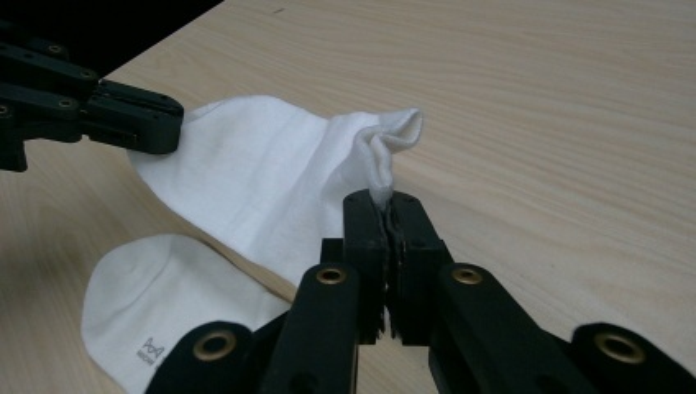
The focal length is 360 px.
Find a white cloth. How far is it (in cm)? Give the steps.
Location: (164, 288)
Opposite edges: (86, 344), (231, 263)
Apparent size = √((231 - 86)² + (344 - 263)²) = 166 px
Physical size ≈ 9.3 cm
Depth = focal length × physical size / apparent size = 360 × 9.3 / 166 = 20.2 cm
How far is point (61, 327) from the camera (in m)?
0.215
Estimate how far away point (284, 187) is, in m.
0.169
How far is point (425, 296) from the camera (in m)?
0.076
